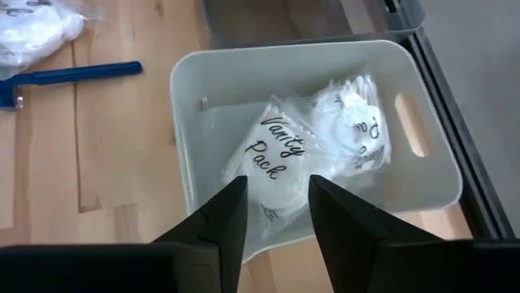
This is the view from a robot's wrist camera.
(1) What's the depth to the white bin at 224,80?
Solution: 213 mm
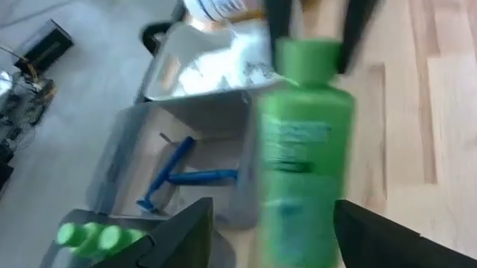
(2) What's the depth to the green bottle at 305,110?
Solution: 101 mm
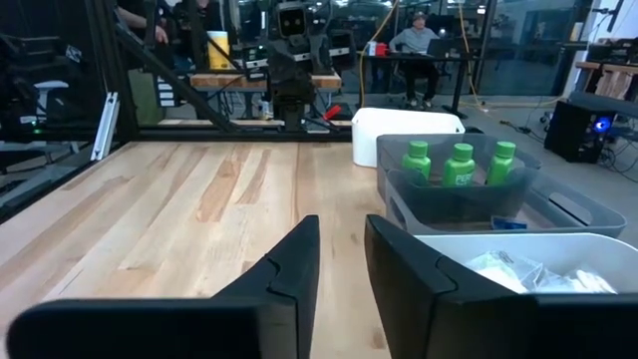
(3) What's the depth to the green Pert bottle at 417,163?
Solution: 416 mm
